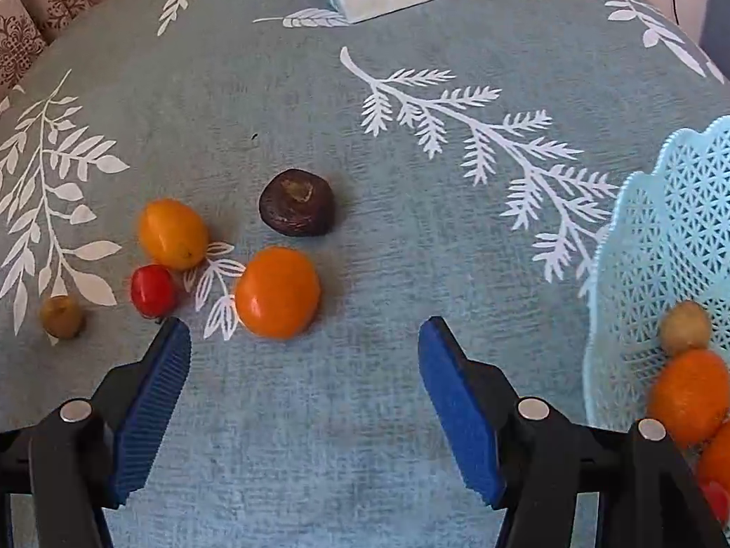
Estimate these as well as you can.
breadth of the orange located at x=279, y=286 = 3.6 centimeters
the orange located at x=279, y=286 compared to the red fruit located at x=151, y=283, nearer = The orange
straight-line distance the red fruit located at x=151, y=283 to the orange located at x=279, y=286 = 7.4 centimeters
